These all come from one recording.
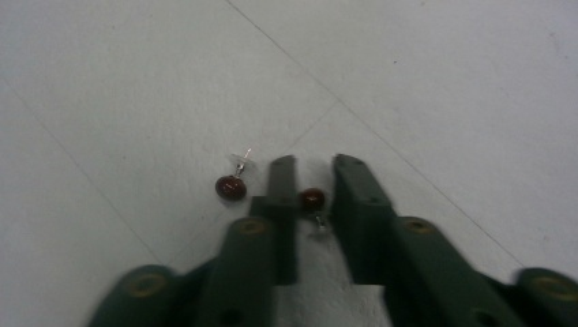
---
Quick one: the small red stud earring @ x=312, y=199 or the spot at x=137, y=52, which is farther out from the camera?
Farther: the spot at x=137, y=52
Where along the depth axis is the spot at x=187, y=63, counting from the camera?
I'd say 125 mm.
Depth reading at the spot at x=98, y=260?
108 mm from the camera.
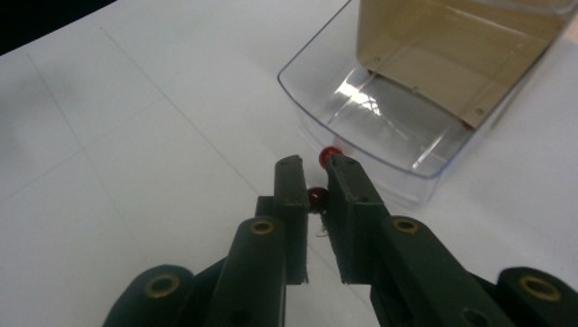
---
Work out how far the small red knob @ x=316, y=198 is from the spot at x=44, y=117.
I'd say 347 mm.
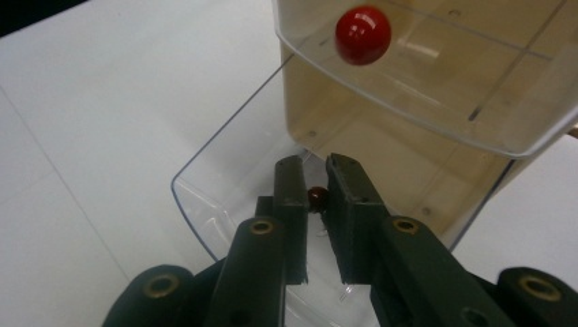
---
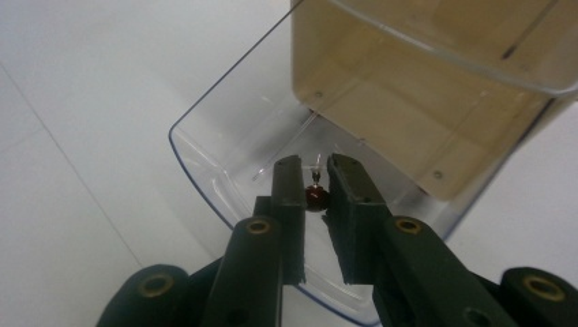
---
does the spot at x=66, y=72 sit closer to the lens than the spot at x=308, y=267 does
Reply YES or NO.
NO
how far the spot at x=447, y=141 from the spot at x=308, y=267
About 118 mm apart.
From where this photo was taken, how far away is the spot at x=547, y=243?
Close to 170 mm.
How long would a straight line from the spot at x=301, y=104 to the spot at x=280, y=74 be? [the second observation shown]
That's roughly 45 mm.
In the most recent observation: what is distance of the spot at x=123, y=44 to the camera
About 276 mm.
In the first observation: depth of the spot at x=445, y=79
About 124 mm from the camera.
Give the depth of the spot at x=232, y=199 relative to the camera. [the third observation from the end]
It's 227 mm away.
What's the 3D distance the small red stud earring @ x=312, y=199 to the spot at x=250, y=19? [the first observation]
About 88 mm.
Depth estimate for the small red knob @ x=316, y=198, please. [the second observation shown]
That's 103 mm.
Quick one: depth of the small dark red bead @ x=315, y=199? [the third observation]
Roughly 103 mm from the viewpoint.
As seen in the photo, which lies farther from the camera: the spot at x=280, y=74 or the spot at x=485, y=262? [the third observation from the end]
I think the spot at x=280, y=74.
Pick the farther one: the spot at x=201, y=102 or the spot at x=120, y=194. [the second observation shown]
The spot at x=201, y=102 is farther.
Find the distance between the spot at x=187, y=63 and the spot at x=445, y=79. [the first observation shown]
Roughly 109 mm.
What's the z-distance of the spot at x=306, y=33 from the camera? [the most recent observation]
177 mm.
